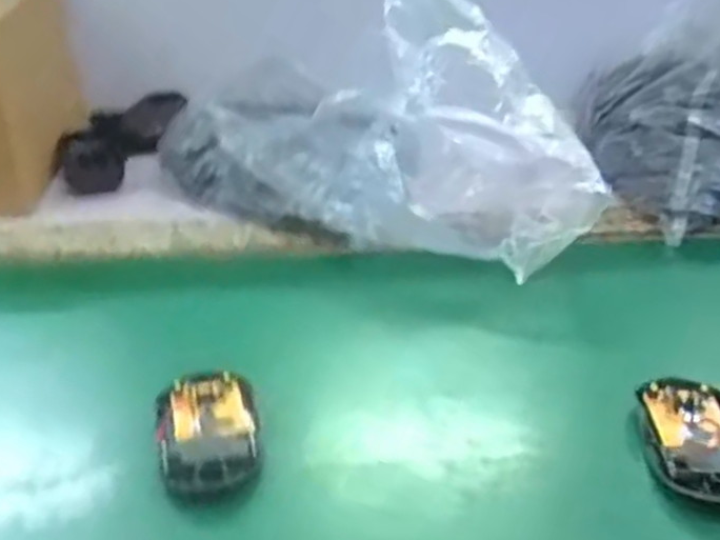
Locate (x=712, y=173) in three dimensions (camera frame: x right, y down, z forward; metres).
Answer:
(0.287, -0.079, 0.679)

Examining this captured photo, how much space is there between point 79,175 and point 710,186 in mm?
557

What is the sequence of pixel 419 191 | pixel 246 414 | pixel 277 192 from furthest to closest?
pixel 419 191 → pixel 277 192 → pixel 246 414

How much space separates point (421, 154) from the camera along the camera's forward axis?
72.0cm

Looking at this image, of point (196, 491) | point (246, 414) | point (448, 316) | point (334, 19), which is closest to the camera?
point (196, 491)

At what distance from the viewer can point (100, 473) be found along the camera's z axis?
54.5 cm

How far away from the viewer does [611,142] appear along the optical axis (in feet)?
2.410

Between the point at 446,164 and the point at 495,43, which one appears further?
the point at 446,164

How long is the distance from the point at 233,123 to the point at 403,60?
16.1cm

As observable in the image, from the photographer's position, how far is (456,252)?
614 mm

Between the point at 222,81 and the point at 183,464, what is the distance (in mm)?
749

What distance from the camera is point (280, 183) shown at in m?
0.674

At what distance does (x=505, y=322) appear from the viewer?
1.953 ft

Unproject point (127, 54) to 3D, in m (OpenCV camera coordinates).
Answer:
(-0.357, -0.332, 1.262)

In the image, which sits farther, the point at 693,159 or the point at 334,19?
the point at 334,19

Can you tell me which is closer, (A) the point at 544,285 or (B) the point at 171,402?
(B) the point at 171,402

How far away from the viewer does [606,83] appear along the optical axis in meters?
0.784

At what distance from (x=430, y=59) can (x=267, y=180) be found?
6.45 inches

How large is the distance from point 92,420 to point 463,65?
366 mm

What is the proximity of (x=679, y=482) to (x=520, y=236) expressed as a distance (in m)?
0.259

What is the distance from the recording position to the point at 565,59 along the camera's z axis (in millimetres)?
1198

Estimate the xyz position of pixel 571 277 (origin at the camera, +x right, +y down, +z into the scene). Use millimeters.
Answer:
(156, 5, 617)

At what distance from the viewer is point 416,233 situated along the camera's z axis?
0.617 metres
